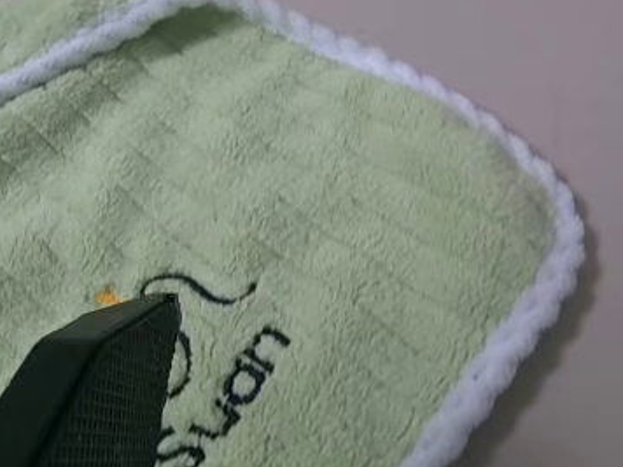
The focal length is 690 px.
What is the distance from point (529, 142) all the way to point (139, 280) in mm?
104

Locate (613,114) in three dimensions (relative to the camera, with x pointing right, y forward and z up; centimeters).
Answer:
(7.8, 17.5, 3.1)

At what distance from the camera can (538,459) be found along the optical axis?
0.459ft

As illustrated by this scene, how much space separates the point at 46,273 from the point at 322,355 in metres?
0.075

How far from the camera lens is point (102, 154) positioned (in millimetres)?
195

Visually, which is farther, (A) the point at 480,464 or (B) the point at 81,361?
(A) the point at 480,464

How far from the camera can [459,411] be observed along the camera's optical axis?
0.143m

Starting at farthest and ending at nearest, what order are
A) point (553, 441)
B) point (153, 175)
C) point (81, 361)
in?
point (153, 175) → point (553, 441) → point (81, 361)

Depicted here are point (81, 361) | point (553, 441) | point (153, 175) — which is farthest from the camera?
point (153, 175)

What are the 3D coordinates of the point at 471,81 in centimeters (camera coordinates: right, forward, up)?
(4.4, 18.9, 4.2)

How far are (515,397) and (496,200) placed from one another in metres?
0.047

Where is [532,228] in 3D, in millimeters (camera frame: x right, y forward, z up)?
(52, 161, 1)

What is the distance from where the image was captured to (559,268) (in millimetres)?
157

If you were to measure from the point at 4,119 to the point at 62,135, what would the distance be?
0.65 inches

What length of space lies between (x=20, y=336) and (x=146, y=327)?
0.095 metres

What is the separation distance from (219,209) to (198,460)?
0.064 m

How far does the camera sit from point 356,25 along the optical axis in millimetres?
208

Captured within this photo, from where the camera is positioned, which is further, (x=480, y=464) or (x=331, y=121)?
(x=331, y=121)

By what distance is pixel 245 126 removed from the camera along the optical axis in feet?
0.638

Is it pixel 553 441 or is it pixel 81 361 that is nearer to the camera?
pixel 81 361

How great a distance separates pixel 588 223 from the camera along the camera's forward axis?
16.4cm

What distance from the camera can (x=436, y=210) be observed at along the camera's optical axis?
17.0 centimetres

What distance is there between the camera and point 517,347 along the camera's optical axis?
14.8 cm
